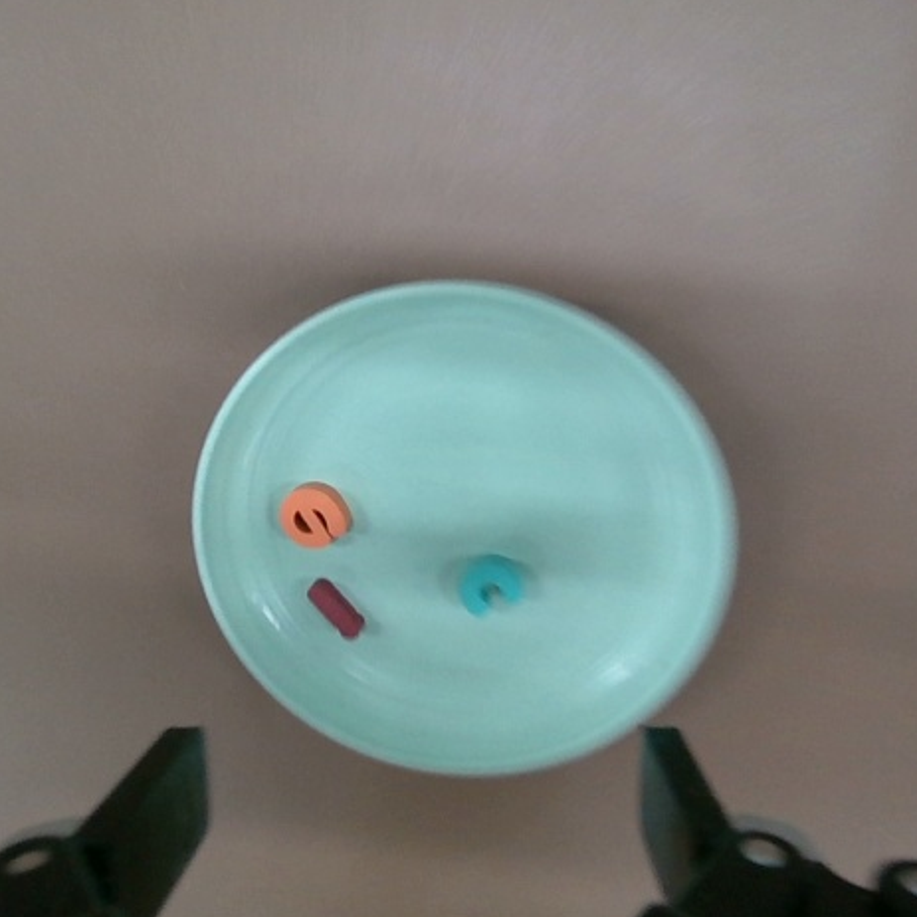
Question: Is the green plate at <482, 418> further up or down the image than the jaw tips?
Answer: up

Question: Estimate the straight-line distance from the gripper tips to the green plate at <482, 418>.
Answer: approximately 14.4 centimetres

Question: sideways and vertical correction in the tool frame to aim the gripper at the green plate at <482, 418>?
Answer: right: 1.3 centimetres and up: 6.5 centimetres

